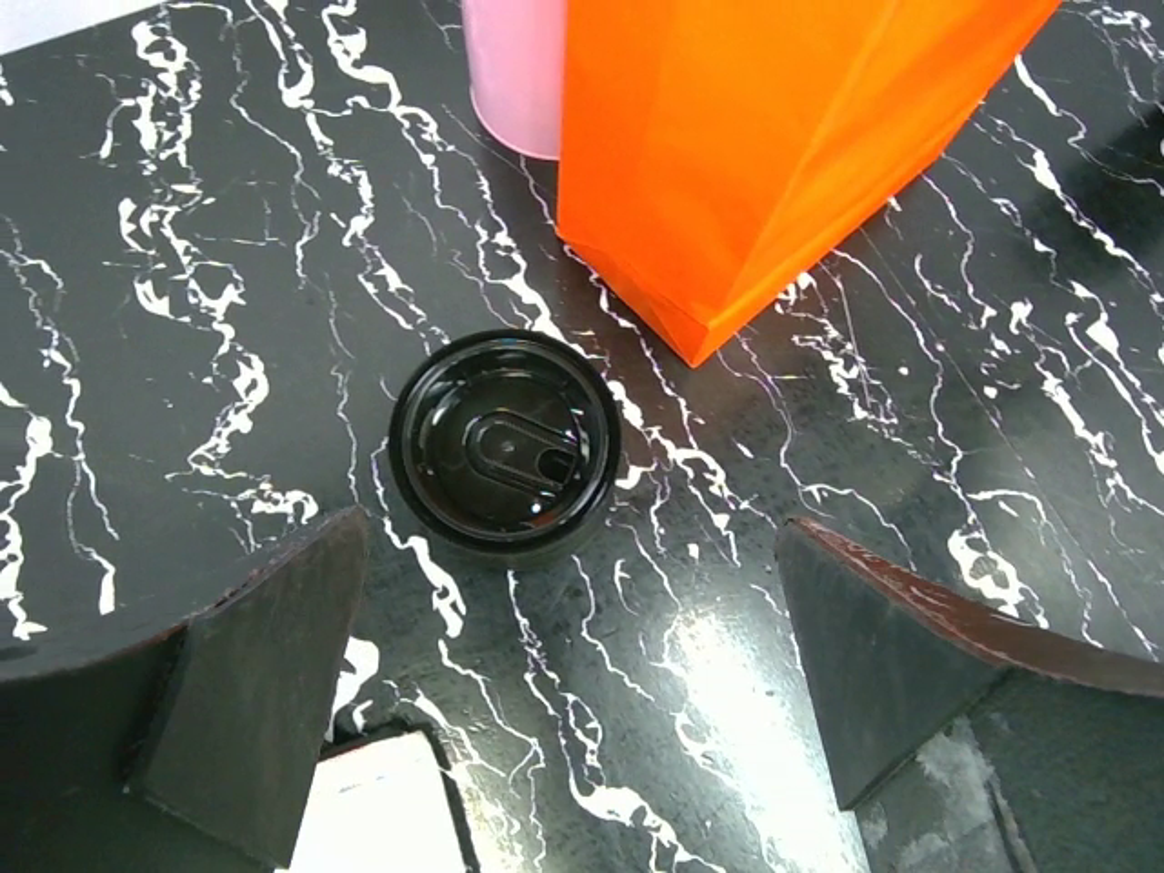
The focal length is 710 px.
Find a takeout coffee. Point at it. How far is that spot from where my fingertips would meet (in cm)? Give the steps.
Where the fingertips would meet: pixel (575, 535), depth ~ 14.9 cm
Takeout coffee: pixel (506, 464), depth ~ 28.7 cm
Ahead = object depth - fingertip depth = 28.7 - 14.9 = 13.8 cm
Right of the fingertips ~ -3.0 cm
Down from the fingertips ~ -1.1 cm
Straight-line distance = sqrt(ahead**2 + right**2 + down**2) = sqrt(13.8**2 + (-3.0)**2 + (-1.1)**2) = 14.2 cm
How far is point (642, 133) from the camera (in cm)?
26.7
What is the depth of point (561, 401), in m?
0.295
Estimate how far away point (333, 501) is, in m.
0.352
